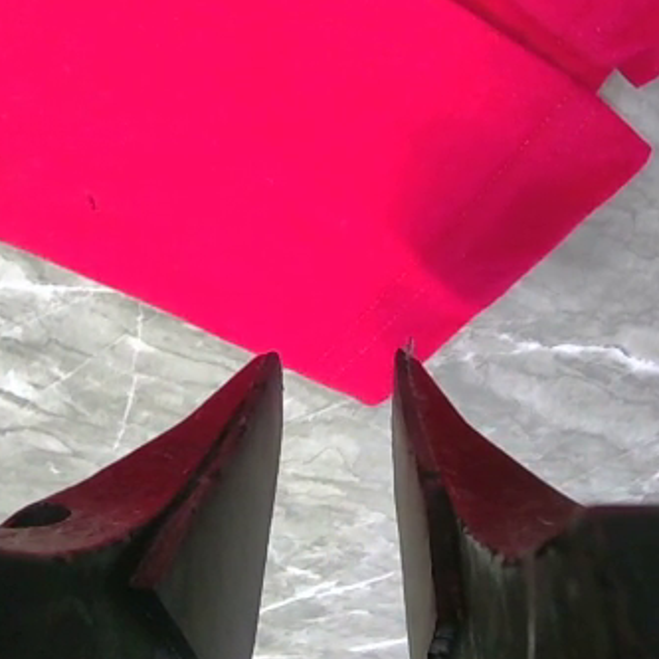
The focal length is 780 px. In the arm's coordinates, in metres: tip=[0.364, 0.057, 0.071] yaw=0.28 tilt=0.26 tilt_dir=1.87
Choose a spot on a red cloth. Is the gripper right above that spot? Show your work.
Red cloth: at (264, 74)
Spot straight below the gripper: (343, 232)
Gap right in the image ≈ -0.017 m
Gap up in the image ≈ 0.038 m
Image right, in the arm's axes = (cos(yaw), sin(yaw)) = (cos(0.28), sin(0.28)) = (0.961, 0.276)
Image up, in the arm's axes = (-sin(yaw), cos(yaw)) = (-0.276, 0.961)
Move = gap right * image right + gap up * image up = -0.017 * (0.961, 0.276) + 0.038 * (-0.276, 0.961) = (-0.027, 0.032) m
Goal = tip + move = (0.364, 0.057) + (-0.027, 0.032) = (0.337, 0.089) m
Length of the move = sqrt((-0.027)^2 + 0.032^2) = 0.042 m
Lined up (within 0.02 m)? 0.042 >= 0.02, so no
